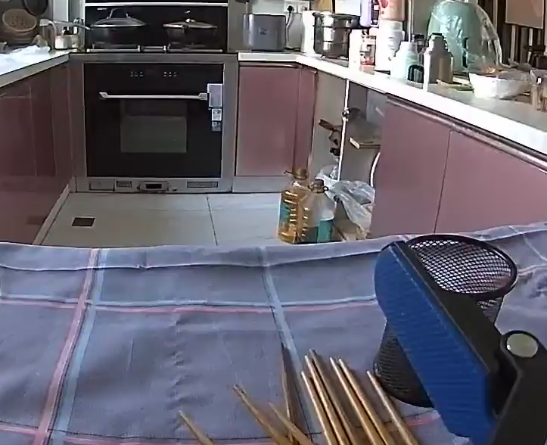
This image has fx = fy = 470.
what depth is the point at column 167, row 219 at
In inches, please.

89.4 inches

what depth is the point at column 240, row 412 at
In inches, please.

11.7 inches

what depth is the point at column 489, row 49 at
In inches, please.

64.3 inches

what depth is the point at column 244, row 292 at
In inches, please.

17.0 inches

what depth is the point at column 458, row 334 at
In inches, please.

3.4 inches

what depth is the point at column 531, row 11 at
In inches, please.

125.9 inches

